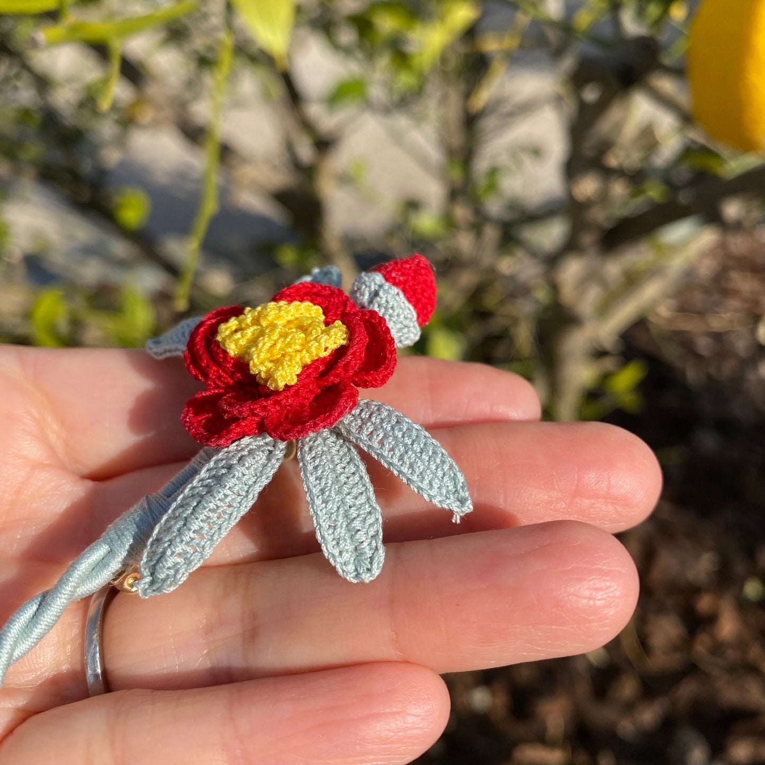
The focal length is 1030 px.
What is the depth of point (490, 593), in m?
0.14
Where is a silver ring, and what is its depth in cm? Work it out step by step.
Position in the image: (96, 640)
Edge pixels: (92, 695), (101, 587)
Size in pixels = sqrt((101 - 92)**2 + (695 - 587)**2) = 108 px
Real size ~ 1.6 cm
Depth = focal length * real size / size in pixels = 1030 * 1.6 / 108 = 15.3 cm
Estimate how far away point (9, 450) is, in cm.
16.6
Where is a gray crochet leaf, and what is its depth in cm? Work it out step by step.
Position in the image: (207, 510)
Edge pixels: (138, 593), (270, 437)
Size in pixels = sqrt((270 - 138)**2 + (593 - 437)**2) = 204 px
Real size ~ 2.8 cm
Depth = focal length * real size / size in pixels = 1030 * 2.8 / 204 = 14.1 cm
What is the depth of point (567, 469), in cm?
15.5
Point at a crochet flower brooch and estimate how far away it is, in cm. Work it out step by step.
Position in the image: (302, 407)
Edge pixels: (146, 595), (421, 258)
Size in pixels = sqrt((421 - 146)**2 + (595 - 258)**2) = 435 px
Real size ~ 6.3 cm
Depth = focal length * real size / size in pixels = 1030 * 6.3 / 435 = 14.9 cm
